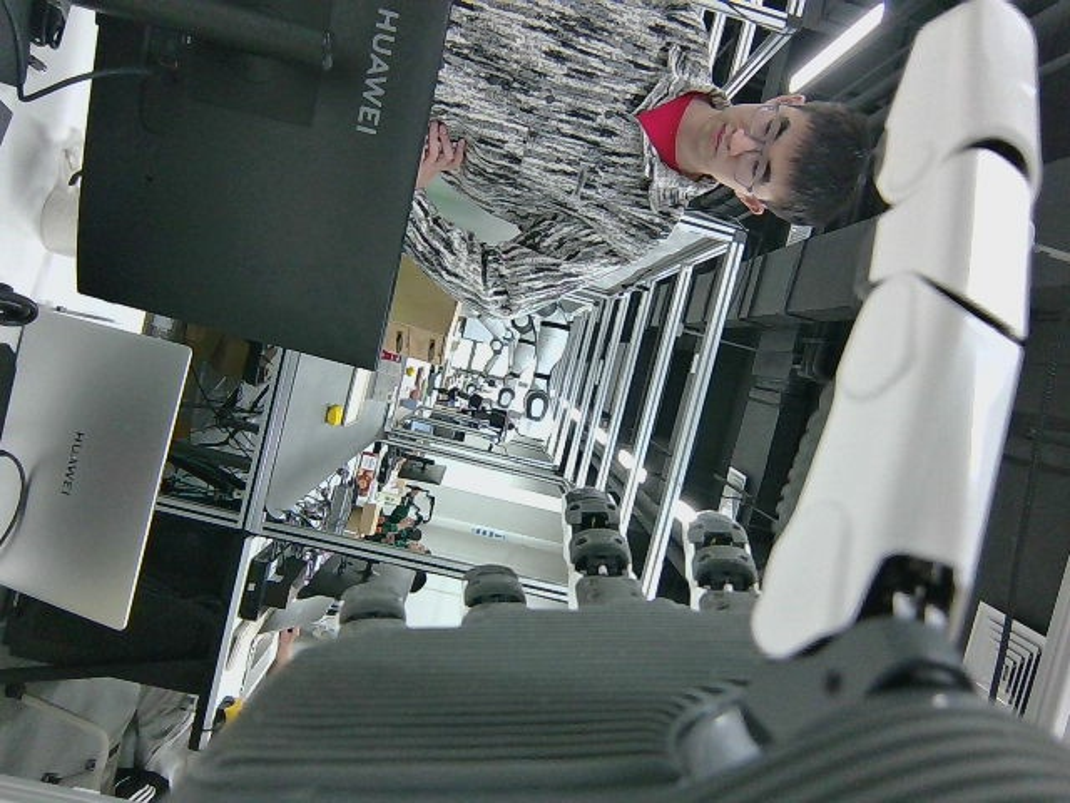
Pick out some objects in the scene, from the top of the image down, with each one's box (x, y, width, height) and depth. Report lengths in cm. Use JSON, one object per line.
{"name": "black computer monitor", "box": [77, 0, 373, 368], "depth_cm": 71.7}
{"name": "silver laptop", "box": [0, 309, 191, 320], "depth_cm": 84.0}

